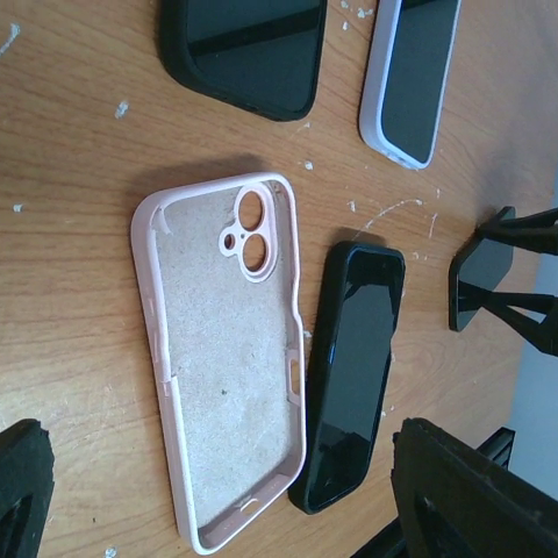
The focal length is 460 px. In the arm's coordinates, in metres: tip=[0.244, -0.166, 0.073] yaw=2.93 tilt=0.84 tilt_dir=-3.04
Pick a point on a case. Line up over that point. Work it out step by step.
Case: at (220, 517)
Where the gripper would land: (65, 364)
Error right in the image ≈ 0.064 m
Error up in the image ≈ -0.090 m
Image right, in the arm's axes = (cos(yaw), sin(yaw)) = (cos(2.93), sin(2.93)) = (-0.978, 0.210)
Image up, in the arm's axes = (-sin(yaw), cos(yaw)) = (-0.210, -0.978)
Move = error right × image right + error up × image up = 0.064 × (-0.978, 0.210) + (-0.090) × (-0.210, -0.978) = (-0.044, 0.101) m
Goal = tip + move = (0.244, -0.166) + (-0.044, 0.101) = (0.200, -0.065) m
Length of the move = √((-0.044)² + 0.101²) = 0.110 m
Lined up already (within 0.02 m)? 0.110 ≥ 0.02, so no
